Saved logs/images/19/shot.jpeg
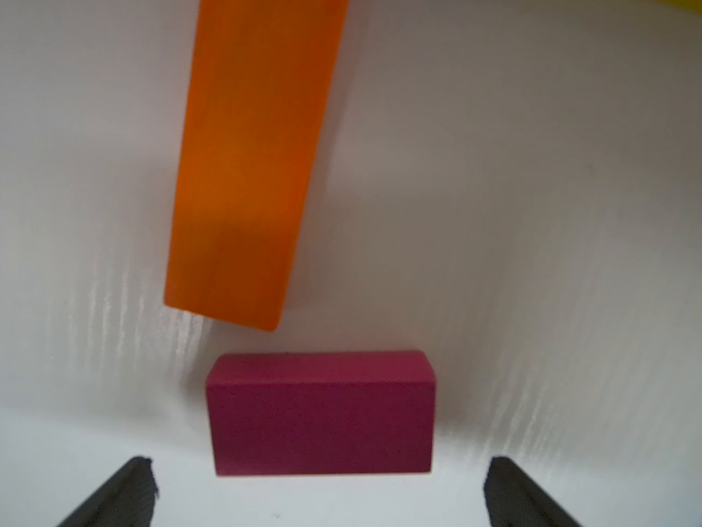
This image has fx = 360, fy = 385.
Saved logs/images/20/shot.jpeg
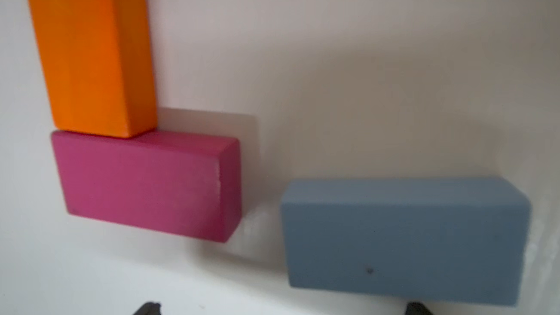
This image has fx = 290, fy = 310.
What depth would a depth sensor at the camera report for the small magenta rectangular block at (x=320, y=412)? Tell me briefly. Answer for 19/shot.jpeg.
About 96 mm.
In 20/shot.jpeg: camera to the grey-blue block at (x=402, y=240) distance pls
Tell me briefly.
Close to 76 mm.
